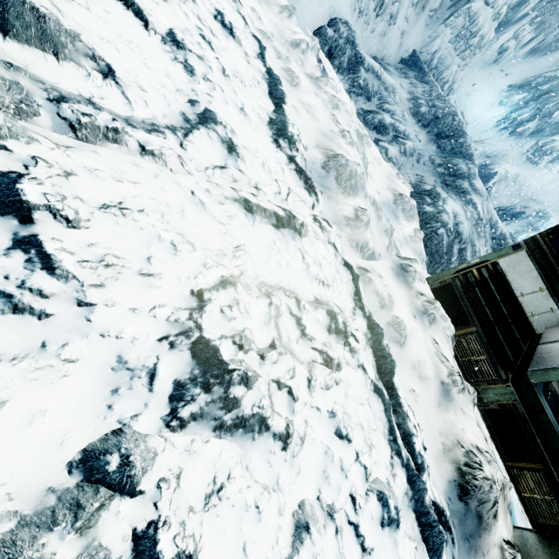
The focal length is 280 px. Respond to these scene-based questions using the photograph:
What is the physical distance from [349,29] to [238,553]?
1788 cm

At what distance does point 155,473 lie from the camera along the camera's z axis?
68.6 inches

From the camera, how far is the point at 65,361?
172 cm

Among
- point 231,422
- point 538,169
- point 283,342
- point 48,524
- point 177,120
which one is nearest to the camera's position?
point 48,524

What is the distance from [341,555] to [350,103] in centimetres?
1436

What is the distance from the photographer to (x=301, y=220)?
4828 mm

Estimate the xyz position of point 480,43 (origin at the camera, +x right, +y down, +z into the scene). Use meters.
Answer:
(13.42, -15.74, 18.62)

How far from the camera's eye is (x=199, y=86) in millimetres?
4328

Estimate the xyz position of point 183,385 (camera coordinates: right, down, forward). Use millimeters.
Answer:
(-722, 801, 2109)

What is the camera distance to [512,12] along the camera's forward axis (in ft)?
85.3

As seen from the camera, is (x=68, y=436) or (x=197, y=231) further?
(x=197, y=231)

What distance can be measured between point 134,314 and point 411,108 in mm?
17590

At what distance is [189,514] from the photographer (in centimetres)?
181

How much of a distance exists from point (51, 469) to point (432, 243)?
1266 cm

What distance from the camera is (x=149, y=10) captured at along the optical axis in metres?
3.99

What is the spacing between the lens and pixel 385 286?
6.43m

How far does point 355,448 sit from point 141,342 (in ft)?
9.59

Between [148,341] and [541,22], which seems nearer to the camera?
[148,341]

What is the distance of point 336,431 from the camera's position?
3.33 meters

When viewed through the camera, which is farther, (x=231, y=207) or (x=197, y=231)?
(x=231, y=207)

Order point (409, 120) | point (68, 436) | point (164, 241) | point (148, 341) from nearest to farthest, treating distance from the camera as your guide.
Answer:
point (68, 436)
point (148, 341)
point (164, 241)
point (409, 120)

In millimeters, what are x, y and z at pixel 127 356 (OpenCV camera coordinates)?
(-1075, 545, 1971)

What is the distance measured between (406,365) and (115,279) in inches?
225
